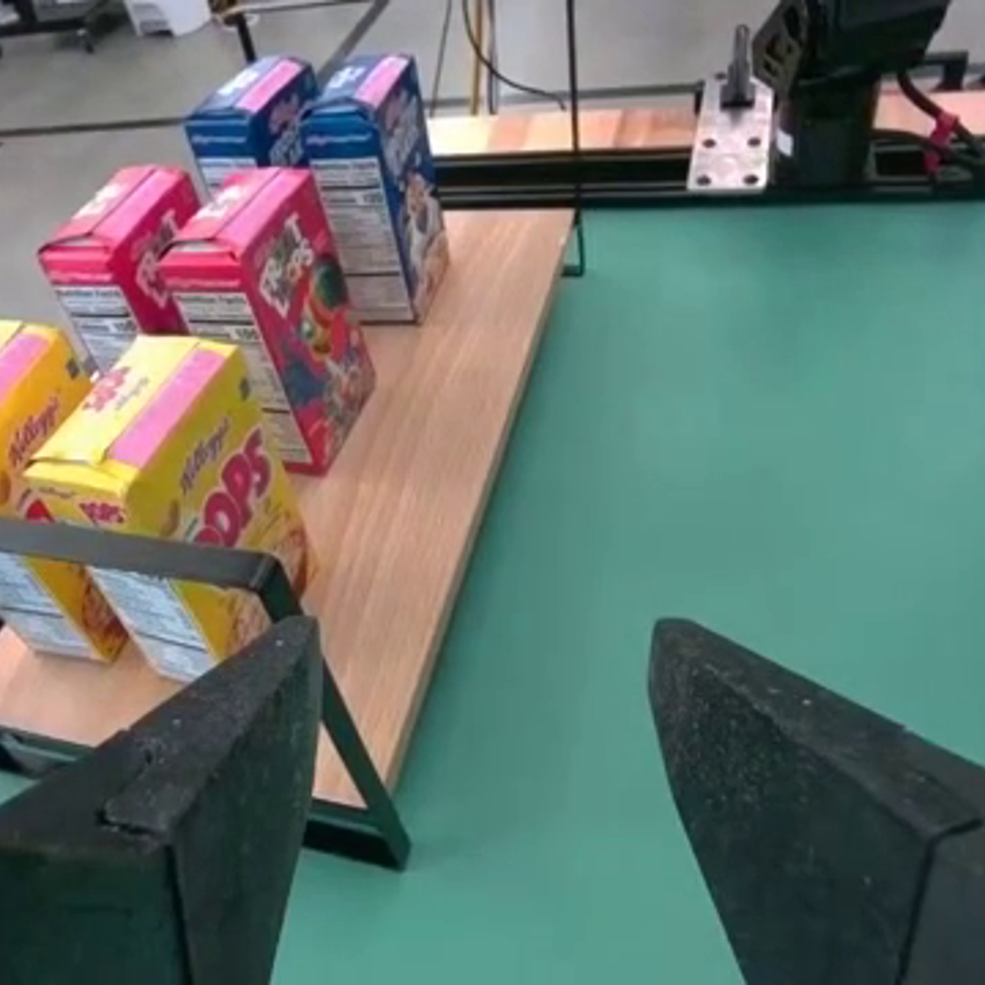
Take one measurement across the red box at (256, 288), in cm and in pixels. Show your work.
Actual size: about 13.3 cm
Opposite edges: (223, 187), (319, 473)
Size in pixels = sqrt((319 - 223)^2 + (473 - 187)^2) = 302 px
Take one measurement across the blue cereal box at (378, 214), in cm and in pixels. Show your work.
Actual size: about 13.5 cm
Opposite edges: (352, 57), (397, 322)
Size in pixels = sqrt((397 - 352)^2 + (322 - 57)^2) = 269 px
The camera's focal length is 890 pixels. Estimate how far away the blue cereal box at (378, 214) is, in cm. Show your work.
Distance = focal length * actual size / size in pixels = 890 * 13.5 / 269 = 44.7 cm
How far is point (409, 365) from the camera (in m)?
0.474
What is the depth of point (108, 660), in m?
0.368
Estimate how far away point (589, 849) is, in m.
0.328
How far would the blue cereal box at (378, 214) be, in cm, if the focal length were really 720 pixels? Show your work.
Distance = focal length * actual size / size in pixels = 720 * 13.5 / 269 = 36.1 cm
